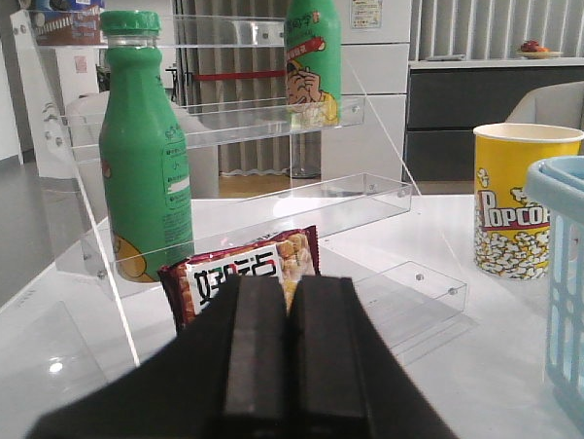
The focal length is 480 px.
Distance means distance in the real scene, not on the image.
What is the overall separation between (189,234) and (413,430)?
0.35 metres

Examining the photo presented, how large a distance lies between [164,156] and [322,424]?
0.32 m

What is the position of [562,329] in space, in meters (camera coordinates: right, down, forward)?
(0.207, 0.084, 0.373)

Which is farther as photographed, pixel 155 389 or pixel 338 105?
pixel 338 105

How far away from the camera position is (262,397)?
7.4cm

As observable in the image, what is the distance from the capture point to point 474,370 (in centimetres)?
43.6

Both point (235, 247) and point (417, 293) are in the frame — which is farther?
point (417, 293)

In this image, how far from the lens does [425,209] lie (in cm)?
85.5

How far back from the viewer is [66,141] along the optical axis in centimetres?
39.5

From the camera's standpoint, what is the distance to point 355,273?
2.050 feet

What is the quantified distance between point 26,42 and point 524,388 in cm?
53.3

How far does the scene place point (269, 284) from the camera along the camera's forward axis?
11.0cm

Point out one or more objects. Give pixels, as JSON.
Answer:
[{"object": "acrylic shelf", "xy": [271, 208]}]

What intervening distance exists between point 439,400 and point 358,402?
36.7 cm

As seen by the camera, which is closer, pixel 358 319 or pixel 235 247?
pixel 358 319

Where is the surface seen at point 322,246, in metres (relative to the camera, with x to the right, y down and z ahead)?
(0.045, 0.040, 0.711)

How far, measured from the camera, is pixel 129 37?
1.094 feet

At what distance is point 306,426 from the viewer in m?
0.07
